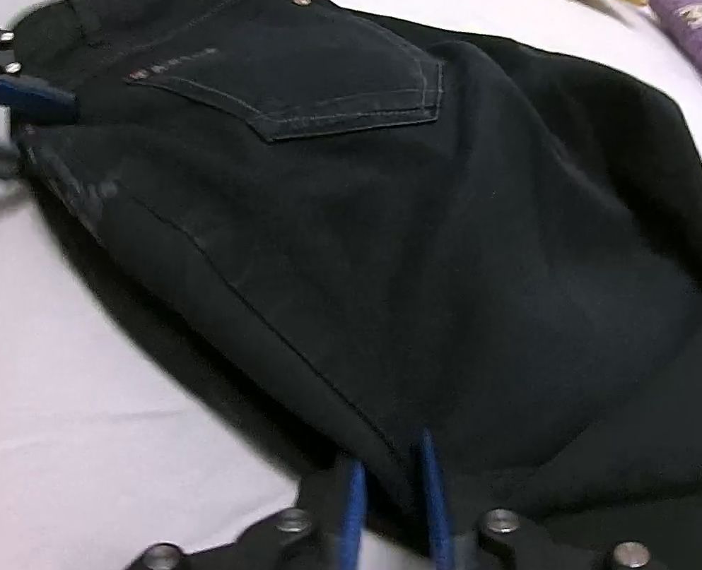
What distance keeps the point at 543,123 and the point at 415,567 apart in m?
0.18

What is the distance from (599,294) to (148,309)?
0.538ft

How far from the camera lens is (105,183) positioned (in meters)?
0.14

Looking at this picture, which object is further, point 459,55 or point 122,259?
point 459,55

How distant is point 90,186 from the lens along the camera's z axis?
5.37 inches

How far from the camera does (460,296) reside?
0.441ft

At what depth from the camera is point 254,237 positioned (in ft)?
0.43

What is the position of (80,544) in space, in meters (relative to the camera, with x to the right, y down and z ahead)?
(-0.085, 0.075, 0.096)

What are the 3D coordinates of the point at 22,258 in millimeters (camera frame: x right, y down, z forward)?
(-143, -15, 150)

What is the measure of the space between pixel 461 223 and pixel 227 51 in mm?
148

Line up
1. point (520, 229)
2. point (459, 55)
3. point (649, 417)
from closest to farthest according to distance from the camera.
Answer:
point (649, 417), point (520, 229), point (459, 55)

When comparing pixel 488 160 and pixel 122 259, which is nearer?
pixel 122 259

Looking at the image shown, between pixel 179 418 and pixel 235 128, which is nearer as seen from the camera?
pixel 179 418

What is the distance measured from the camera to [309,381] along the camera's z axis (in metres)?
0.11

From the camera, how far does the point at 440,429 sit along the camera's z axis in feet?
0.38

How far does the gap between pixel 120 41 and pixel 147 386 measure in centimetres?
20.9

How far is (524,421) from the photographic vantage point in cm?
12.0

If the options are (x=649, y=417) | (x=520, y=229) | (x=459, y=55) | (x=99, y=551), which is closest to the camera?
(x=99, y=551)

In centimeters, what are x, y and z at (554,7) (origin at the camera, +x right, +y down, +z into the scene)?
(23.8, -35.5, 42.0)

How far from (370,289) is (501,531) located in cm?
8.2

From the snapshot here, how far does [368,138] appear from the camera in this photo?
0.526ft

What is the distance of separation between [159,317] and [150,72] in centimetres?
13.2

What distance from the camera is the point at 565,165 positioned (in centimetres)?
16.7
